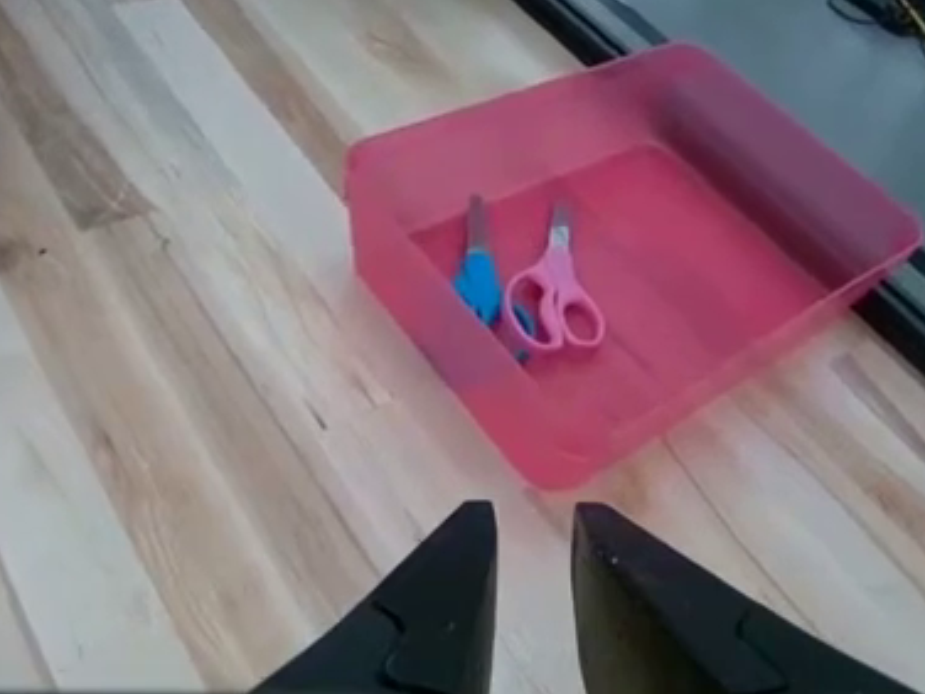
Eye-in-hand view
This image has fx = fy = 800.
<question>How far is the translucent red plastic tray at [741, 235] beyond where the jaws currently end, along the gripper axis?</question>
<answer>0.400 m</answer>
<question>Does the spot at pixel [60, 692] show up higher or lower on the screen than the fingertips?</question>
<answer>lower</answer>
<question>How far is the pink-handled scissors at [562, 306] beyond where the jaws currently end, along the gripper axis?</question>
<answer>0.312 m</answer>
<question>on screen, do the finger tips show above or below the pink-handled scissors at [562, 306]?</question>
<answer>below</answer>
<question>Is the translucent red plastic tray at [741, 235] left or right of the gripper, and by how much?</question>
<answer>right: 0.162 m</answer>
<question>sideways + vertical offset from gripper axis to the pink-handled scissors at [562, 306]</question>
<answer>right: 0.042 m and down: 0.046 m</answer>
